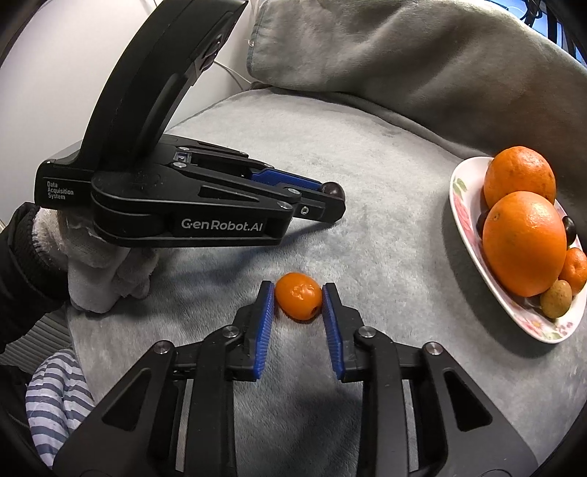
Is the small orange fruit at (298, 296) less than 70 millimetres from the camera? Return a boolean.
False
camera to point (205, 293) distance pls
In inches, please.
5.4
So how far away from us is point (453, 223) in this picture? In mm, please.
150
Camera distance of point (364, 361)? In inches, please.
2.6
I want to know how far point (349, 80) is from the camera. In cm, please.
25.1
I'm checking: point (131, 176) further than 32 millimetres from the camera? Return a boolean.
True
